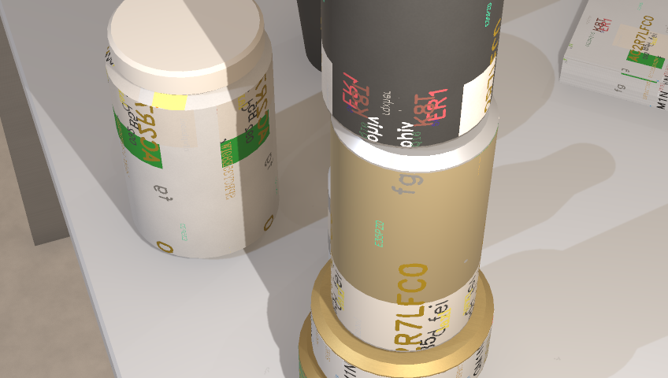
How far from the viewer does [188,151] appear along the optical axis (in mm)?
614

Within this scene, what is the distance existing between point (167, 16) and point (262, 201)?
0.116 meters

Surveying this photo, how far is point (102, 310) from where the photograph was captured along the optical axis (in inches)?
25.84

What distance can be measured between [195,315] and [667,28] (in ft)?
1.160

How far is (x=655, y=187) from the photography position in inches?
28.26

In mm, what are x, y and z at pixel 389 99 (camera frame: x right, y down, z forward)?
(20, -32, 445)

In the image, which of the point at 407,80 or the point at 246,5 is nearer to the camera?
the point at 407,80

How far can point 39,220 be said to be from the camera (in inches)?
71.57

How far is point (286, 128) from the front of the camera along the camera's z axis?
0.752 meters

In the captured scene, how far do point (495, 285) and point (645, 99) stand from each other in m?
0.177

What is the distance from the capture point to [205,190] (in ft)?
2.084

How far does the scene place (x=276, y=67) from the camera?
2.593ft

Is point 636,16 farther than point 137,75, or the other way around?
point 636,16

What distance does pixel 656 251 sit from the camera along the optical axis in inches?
26.95

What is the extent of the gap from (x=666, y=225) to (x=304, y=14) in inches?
9.80

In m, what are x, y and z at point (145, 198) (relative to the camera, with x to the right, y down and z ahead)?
(-0.099, 0.005, 0.653)

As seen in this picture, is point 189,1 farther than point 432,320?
Yes
